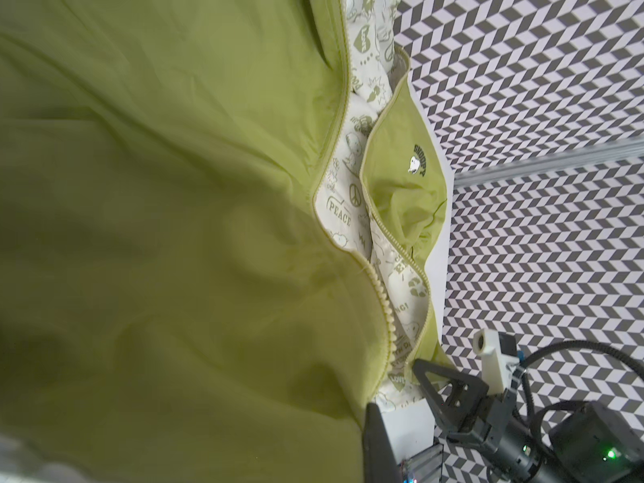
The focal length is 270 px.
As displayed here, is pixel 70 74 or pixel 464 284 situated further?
pixel 464 284

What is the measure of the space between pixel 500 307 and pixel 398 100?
1.945 ft

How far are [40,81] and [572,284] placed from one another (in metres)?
0.876

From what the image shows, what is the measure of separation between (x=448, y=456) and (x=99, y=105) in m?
0.877

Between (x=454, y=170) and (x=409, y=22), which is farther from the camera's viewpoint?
(x=454, y=170)

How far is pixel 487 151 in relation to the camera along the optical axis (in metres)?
0.746

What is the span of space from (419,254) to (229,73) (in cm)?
40.2

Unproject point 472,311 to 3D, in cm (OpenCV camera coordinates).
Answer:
(43.8, 18.9, 73.8)

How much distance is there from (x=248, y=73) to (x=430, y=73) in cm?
54.7

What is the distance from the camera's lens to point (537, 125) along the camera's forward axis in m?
0.629

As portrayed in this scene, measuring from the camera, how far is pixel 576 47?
0.469 meters

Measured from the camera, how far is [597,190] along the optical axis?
23.86 inches

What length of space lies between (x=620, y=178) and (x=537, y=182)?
16.1 cm

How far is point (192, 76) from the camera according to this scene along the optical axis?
16.5 centimetres

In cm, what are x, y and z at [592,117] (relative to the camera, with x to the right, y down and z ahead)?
(60.9, -26.3, 57.1)

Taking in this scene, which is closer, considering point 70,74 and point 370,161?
point 70,74

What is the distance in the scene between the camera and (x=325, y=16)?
0.235m

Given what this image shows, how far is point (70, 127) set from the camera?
12.8cm

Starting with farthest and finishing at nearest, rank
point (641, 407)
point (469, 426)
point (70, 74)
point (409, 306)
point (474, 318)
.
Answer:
1. point (474, 318)
2. point (641, 407)
3. point (409, 306)
4. point (469, 426)
5. point (70, 74)

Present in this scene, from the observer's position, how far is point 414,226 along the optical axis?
44.3 centimetres

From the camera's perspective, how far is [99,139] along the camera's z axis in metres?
0.135

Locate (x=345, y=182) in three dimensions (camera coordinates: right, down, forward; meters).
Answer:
(0.033, -0.068, 0.344)

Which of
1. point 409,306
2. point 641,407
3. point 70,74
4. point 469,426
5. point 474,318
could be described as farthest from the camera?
point 474,318
